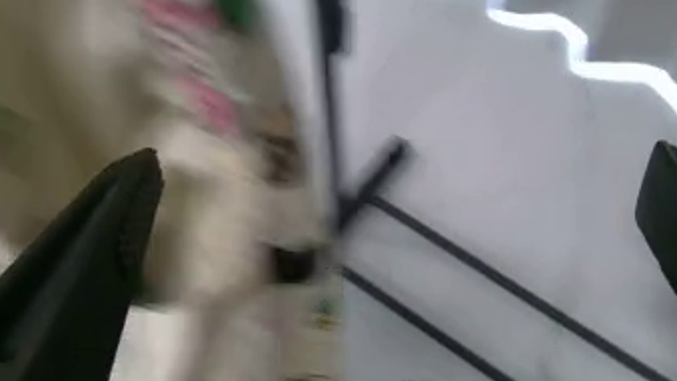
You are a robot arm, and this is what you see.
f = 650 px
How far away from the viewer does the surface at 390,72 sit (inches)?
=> About 50.2 inches.
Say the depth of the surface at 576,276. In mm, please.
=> Roughly 1072 millimeters.
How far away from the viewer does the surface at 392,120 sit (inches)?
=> Close to 48.5 inches.
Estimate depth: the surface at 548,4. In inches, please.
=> Depth: 43.6 inches.
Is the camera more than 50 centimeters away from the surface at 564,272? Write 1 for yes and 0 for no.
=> 1
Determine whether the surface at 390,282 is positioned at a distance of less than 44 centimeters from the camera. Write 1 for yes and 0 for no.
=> 0
